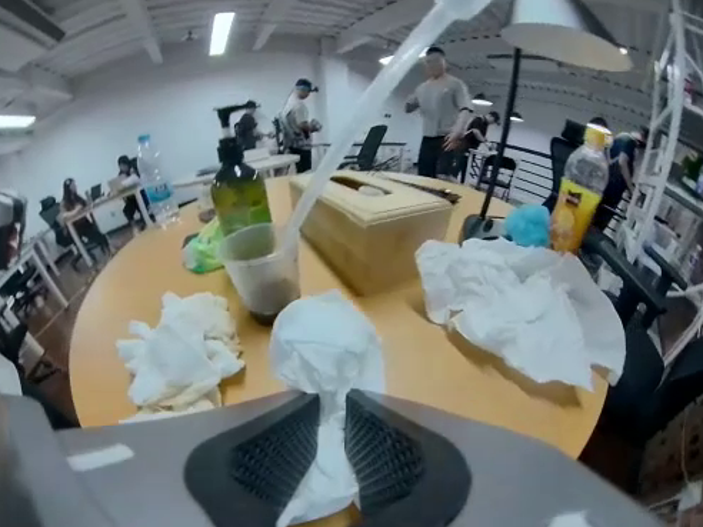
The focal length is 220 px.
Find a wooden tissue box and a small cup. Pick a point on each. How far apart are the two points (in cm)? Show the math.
Wooden tissue box: at (377, 223), depth ~ 18.2 cm
Small cup: at (257, 269), depth ~ 16.3 cm
Offset in the image plane ~ 10.6 cm
Depth offset = 18.2 - 16.3 = 1.9 cm
Straight-line distance = sqrt(offset in the image plane**2 + depth offset**2) = sqrt(10.6**2 + 1.9**2) = 10.8 cm
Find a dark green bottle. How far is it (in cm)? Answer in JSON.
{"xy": [240, 194], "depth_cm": 21.0}
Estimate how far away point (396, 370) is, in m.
0.15
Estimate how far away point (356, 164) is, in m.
2.18
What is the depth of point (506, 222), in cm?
27.0
